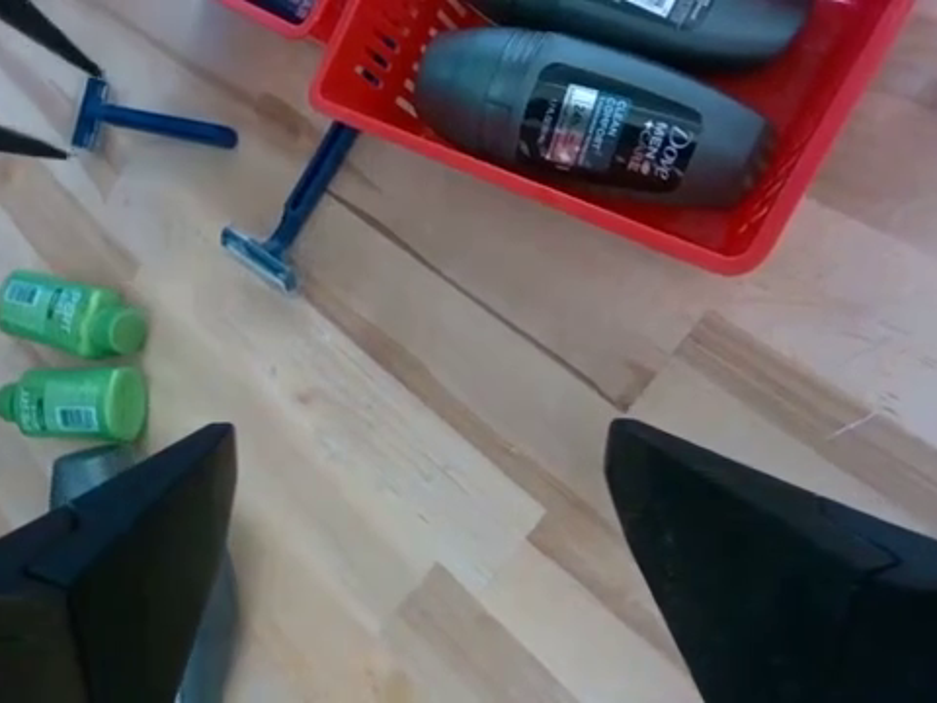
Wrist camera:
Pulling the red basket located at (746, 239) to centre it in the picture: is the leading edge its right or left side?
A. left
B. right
A
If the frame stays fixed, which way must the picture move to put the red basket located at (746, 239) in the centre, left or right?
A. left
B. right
A
